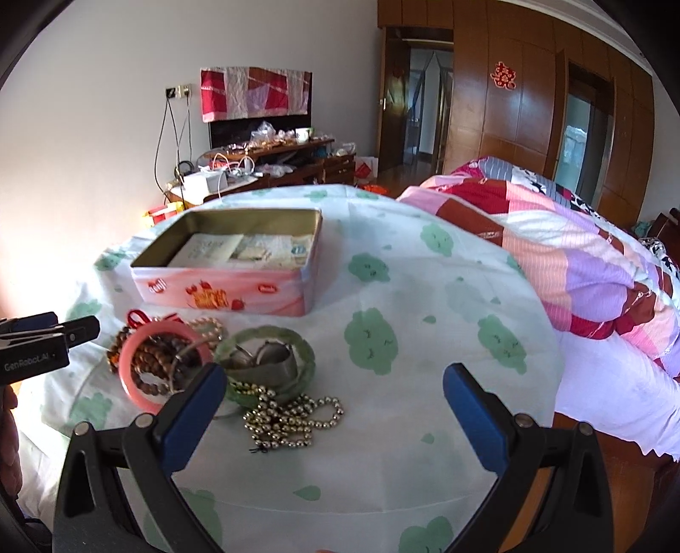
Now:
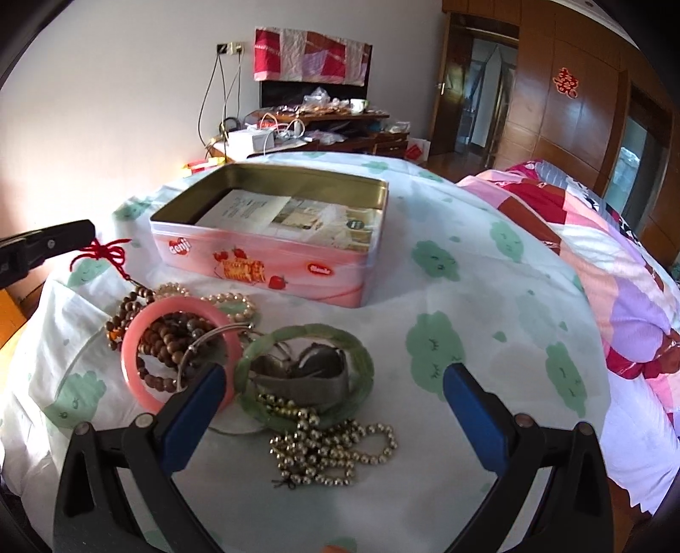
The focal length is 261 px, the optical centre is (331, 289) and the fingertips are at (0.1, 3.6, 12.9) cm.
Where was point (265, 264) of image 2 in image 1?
[226, 291]
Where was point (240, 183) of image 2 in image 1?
[199, 228]
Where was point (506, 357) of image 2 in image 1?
[437, 335]
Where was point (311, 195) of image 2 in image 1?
[260, 231]
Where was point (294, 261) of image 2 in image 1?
[248, 285]
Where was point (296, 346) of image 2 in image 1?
[253, 345]
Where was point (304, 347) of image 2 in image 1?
[259, 346]
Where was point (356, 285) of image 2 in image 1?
[297, 297]
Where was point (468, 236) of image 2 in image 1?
[399, 243]
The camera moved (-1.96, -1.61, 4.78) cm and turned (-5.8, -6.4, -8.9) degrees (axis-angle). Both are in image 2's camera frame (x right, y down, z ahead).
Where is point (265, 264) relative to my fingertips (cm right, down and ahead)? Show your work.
Same point in image 1: (226, 291)
Lens distortion: small
With the camera's turn undone = (226, 291) rotated by (5.8, 6.4, 8.9) degrees = (261, 251)
Shift in y = 251 − 264 = -13 px
Pixels from centre = 251 − 289 = -38 px
Depth = (focal length × move down − pixels from centre × move ahead) / shift = (261 × (-1.61) − (-38) × 4.78) / (-13) = (-420.21 − (-181.64)) / (-13) = -238.57 / (-13) = 18.4 cm
Right of the camera ≈ -4.8 cm
Down from the camera ≈ -1.8 cm
From the fingertips = (right, down, depth) − fingertips = (-4.8, -1.8, 18.4) − (0.1, 3.6, 12.9) = (-4.9, -5.4, 5.5) cm
If I closed now, would that point be between the fingertips? no
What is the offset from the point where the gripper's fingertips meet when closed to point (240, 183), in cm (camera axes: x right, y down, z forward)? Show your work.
Same point in image 1: (199, 228)
Lens distortion: too large to triangulate
Estimated depth ≈ 29.9 cm
Right of the camera ≈ -11.6 cm
Down from the camera ≈ -13.6 cm
From the fingertips = (right, down, depth) − fingertips = (-11.6, -13.6, 29.9) − (0.1, 3.6, 12.9) = (-11.7, -17.2, 17.0) cm
If I closed now, would that point be between the fingertips? no
